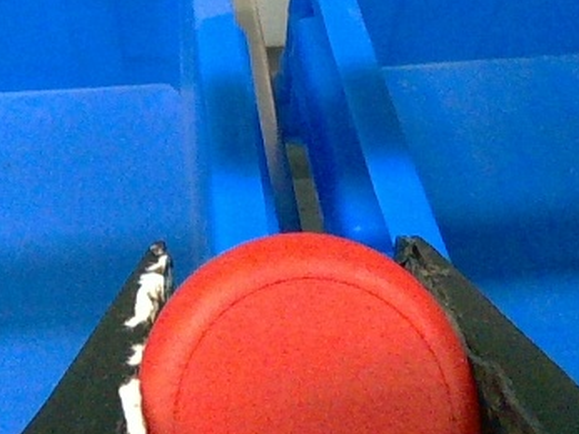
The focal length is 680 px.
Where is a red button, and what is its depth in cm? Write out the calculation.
Location: (309, 371)
Edge pixels: (142, 364), (469, 364)
Apparent span = 469 − 142 = 327 px
Real span ≈ 3.4 cm
Depth = focal length × real span / apparent span = 680 × 3.4 / 327 = 7.1 cm
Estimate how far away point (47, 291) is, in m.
0.353
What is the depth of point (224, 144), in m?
0.217
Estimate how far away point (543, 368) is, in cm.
7.4
